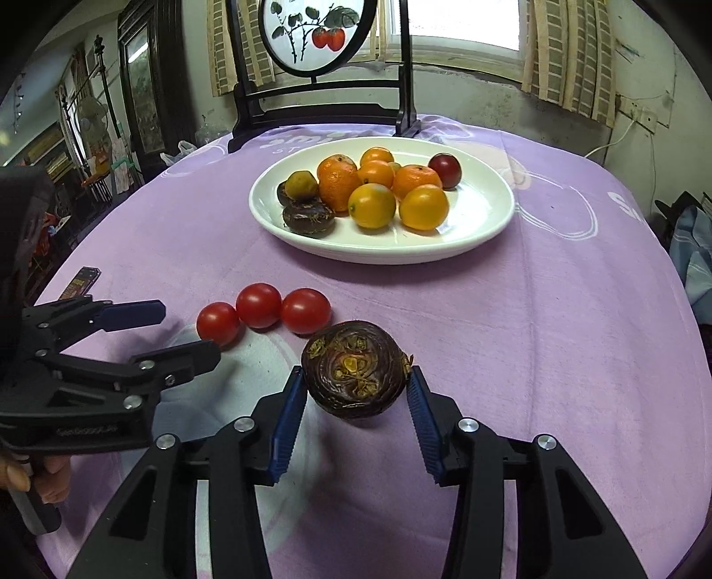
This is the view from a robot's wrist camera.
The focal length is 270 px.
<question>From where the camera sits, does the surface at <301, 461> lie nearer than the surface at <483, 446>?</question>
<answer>no</answer>
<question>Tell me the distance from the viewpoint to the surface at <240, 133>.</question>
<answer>0.458 meters</answer>
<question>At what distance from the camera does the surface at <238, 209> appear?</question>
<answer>0.278 meters</answer>
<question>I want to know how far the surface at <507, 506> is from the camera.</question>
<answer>0.094 meters</answer>
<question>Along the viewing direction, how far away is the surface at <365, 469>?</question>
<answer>0.117 meters</answer>
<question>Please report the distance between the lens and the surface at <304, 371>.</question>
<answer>0.113 meters</answer>
